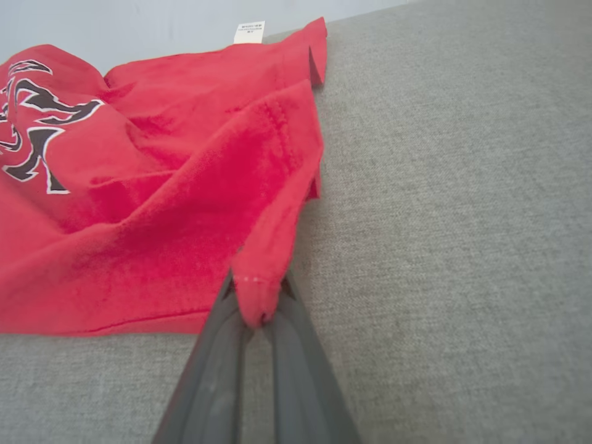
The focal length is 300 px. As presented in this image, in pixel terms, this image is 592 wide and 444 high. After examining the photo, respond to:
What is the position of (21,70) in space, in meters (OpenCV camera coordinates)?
(-0.202, -0.113, 0.209)

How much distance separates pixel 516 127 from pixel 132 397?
0.197 metres

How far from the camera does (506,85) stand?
0.173 meters

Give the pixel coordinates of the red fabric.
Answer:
[121,216]

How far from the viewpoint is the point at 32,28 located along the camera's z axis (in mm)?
440

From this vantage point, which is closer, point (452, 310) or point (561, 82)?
point (452, 310)

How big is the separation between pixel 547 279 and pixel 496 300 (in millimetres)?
19

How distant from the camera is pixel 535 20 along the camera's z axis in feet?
0.755

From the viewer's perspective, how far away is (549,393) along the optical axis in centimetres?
8.2

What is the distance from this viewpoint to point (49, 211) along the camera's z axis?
15.1 cm

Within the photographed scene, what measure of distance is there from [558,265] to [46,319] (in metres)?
0.194

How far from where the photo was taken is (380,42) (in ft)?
0.781

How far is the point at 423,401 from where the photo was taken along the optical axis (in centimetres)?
8.5

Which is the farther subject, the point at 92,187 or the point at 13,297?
the point at 92,187

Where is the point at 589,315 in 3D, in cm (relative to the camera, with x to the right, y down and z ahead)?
(8.9, 2.8, 9.3)

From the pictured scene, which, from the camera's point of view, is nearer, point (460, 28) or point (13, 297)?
point (13, 297)

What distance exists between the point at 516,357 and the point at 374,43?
0.228 m

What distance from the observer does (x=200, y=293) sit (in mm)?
112
